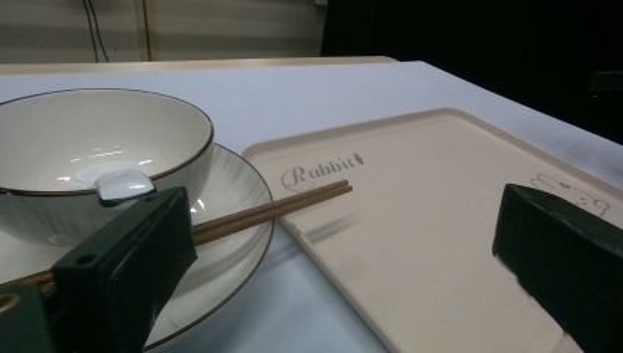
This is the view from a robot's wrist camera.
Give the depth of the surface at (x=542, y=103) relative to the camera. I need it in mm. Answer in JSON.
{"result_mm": 907}

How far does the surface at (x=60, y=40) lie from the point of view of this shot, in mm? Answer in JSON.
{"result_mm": 1218}

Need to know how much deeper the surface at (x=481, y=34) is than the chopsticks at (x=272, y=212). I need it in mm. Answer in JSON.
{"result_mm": 820}

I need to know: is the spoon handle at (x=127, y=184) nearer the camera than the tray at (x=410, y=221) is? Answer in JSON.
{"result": true}

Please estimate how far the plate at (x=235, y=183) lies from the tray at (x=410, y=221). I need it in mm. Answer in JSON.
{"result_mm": 145}

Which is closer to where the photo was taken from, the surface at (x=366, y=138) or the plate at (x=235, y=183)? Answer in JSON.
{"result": "plate at (x=235, y=183)"}

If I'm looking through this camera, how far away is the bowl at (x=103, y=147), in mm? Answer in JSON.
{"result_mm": 208}

